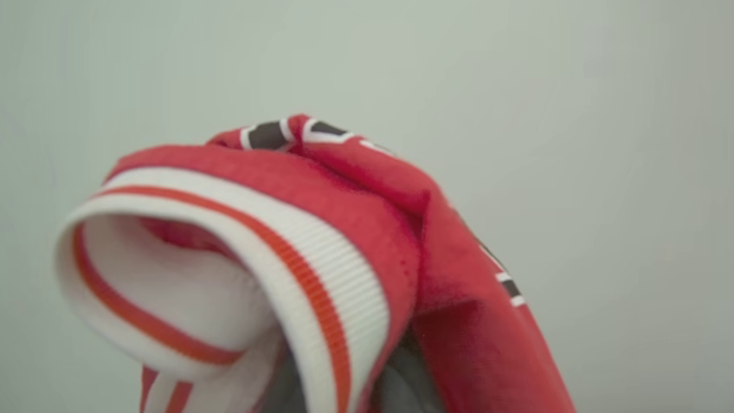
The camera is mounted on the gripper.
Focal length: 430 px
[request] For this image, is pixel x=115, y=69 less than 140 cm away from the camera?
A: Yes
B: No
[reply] A
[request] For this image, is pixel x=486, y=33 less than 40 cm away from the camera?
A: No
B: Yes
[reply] A
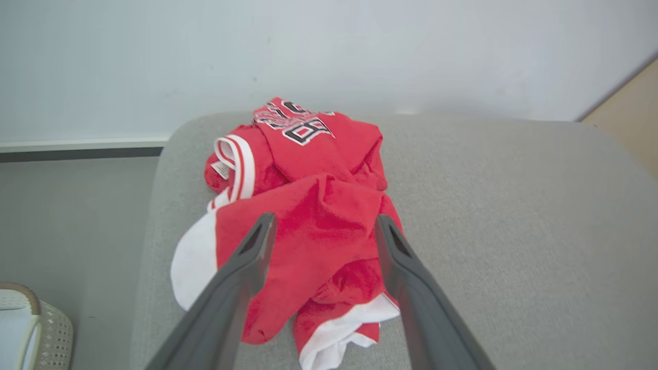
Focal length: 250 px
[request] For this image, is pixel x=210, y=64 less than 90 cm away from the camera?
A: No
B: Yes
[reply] B
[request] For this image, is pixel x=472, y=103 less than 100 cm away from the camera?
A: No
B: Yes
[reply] B
